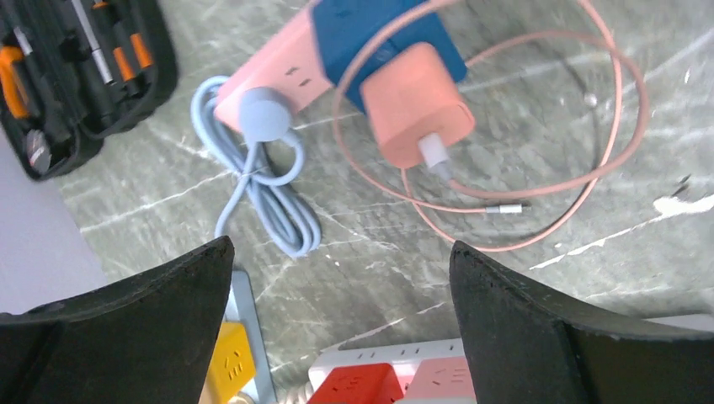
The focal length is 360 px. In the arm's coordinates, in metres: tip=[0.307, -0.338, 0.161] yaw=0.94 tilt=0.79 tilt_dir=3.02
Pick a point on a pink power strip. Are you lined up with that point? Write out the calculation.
Pink power strip: pixel (284, 67)
Where the gripper would land if lowered vertically: (433, 189)
Error right in the picture ≈ -0.082 m
Error up in the picture ≈ 0.084 m
Picture right, in the arm's axes = (cos(yaw), sin(yaw)) = (cos(0.94), sin(0.94)) = (0.590, 0.808)
Picture up, in the arm's axes = (-sin(yaw), cos(yaw)) = (-0.808, 0.590)
Move = error right × picture right + error up × picture up = -0.082 × (0.590, 0.808) + 0.084 × (-0.808, 0.590) = (-0.116, -0.017) m
Target = tip + move = (0.307, -0.338) + (-0.116, -0.017) = (0.191, -0.355) m
Distance to move = √((-0.116)² + (-0.017)²) = 0.117 m
Lined up (within 0.02 m)? 0.117 ≥ 0.02, so no
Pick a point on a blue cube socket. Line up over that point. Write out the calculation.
Blue cube socket: pixel (348, 20)
Where the gripper would land if lowered vertically: (433, 189)
Error right in the picture ≈ -0.024 m
Error up in the picture ≈ 0.100 m
Picture right, in the arm's axes = (cos(yaw), sin(yaw)) = (cos(0.94), sin(0.94)) = (0.590, 0.808)
Picture up, in the arm's axes = (-sin(yaw), cos(yaw)) = (-0.808, 0.590)
Move = error right × picture right + error up × picture up = -0.024 × (0.590, 0.808) + 0.100 × (-0.808, 0.590) = (-0.095, 0.040) m
Target = tip + move = (0.307, -0.338) + (-0.095, 0.040) = (0.212, -0.298) m
Distance to move = √((-0.095)² + 0.040²) = 0.103 m
Lined up to begin with (within 0.02 m)? 0.103 ≥ 0.02, so no
